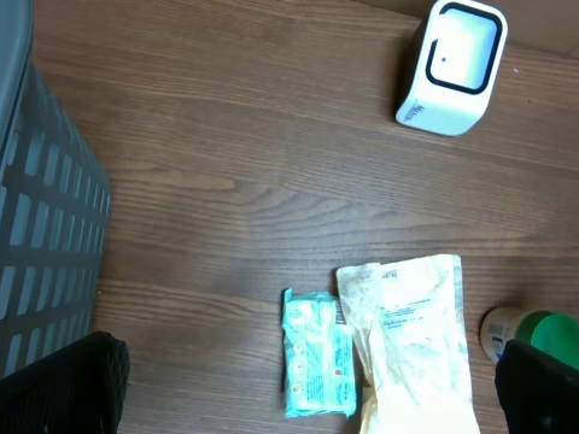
L/R of the teal packet at (320,391) w.r.t. gripper: Right
the white barcode scanner at (458,40) left-right relation to gripper: Right
gripper lateral delta to the grey basket at (16,185): 138 millimetres left
the teal packet at (320,391) depth from viewpoint: 384 millimetres
